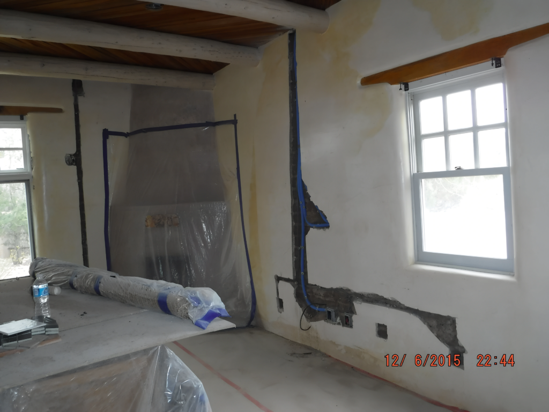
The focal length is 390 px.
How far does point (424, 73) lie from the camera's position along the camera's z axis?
2.50m

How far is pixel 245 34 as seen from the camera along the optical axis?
3590mm

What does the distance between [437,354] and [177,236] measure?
118 inches

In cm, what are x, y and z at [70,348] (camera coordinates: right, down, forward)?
(-92, 64, 175)

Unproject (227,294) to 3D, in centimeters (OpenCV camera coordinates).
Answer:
(-53, 101, 442)

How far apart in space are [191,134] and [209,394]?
295 cm

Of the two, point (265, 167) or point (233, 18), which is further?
point (265, 167)

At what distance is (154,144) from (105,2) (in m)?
2.07

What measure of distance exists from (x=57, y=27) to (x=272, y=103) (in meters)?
1.89

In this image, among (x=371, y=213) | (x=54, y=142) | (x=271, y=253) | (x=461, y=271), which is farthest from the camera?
(x=54, y=142)

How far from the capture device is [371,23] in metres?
2.81

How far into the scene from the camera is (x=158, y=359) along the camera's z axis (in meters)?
1.95

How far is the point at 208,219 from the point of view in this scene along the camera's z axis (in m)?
4.43

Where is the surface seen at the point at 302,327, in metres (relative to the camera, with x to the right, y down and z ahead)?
(0.27, 1.14, 3.65)

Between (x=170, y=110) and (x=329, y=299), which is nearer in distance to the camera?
(x=329, y=299)

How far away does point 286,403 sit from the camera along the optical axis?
2668mm

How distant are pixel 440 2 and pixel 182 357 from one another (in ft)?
11.1

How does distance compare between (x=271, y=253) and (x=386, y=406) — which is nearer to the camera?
(x=386, y=406)

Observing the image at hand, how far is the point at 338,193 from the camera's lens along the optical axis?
318 cm

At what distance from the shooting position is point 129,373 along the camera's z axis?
1.87 m

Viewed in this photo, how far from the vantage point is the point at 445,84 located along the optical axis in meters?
2.49

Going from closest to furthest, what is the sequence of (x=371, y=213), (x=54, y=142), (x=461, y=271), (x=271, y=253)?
1. (x=461, y=271)
2. (x=371, y=213)
3. (x=271, y=253)
4. (x=54, y=142)

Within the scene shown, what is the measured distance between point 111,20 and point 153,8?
0.49 m
